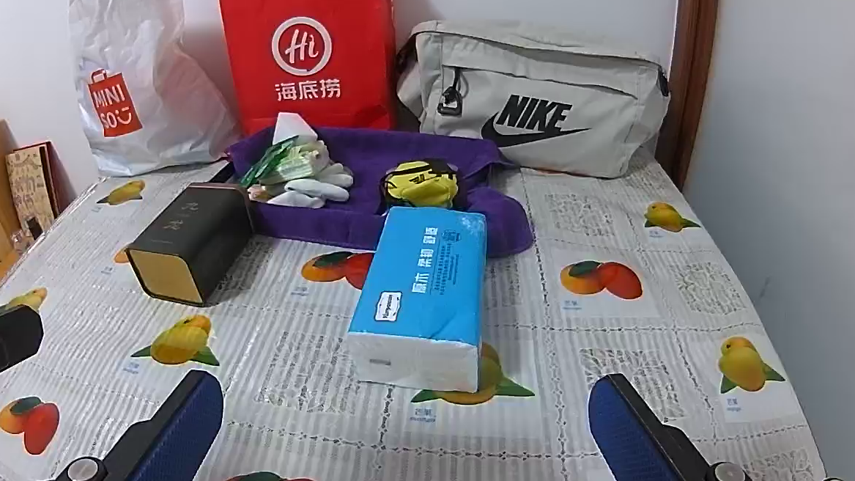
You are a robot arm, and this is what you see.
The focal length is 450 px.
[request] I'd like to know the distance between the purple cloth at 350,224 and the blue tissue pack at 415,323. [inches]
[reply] ~7.0 in
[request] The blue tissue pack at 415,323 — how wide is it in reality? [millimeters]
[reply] ~85 mm
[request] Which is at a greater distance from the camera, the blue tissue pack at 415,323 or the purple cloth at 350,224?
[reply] the purple cloth
